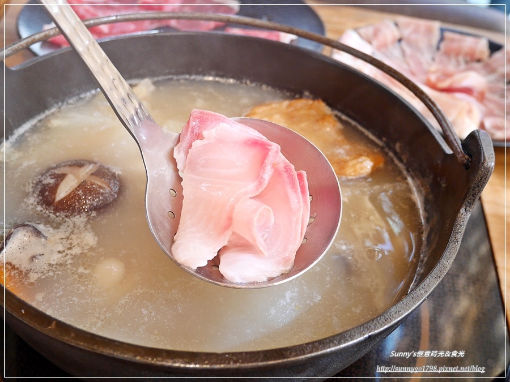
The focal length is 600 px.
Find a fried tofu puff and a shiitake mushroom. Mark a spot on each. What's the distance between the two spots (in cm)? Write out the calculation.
Fried tofu puff: pixel (321, 133), depth ≈ 38.6 cm
Shiitake mushroom: pixel (76, 187), depth ≈ 32.0 cm
Offset across the image ≈ 14.2 cm
Depth offset = 38.6 - 32.0 = 6.6 cm
Distance = sqrt(offset across the image^2 + depth offset^2) = sqrt(14.2^2 + 6.6^2) = 15.7 cm
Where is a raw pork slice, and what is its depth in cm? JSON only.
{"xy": [238, 200], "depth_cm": 28.3}
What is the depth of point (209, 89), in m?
0.420
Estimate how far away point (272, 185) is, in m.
0.290
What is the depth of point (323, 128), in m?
0.387
